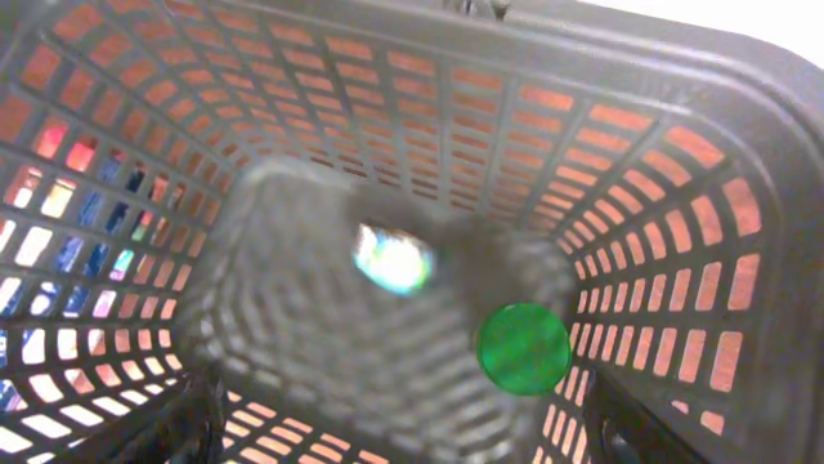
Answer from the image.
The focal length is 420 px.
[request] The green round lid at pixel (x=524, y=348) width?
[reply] 0.069 m
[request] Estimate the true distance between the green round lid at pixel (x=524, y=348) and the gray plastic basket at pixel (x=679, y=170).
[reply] 0.165 m
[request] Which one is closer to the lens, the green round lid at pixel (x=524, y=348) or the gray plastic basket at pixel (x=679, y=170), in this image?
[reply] the gray plastic basket
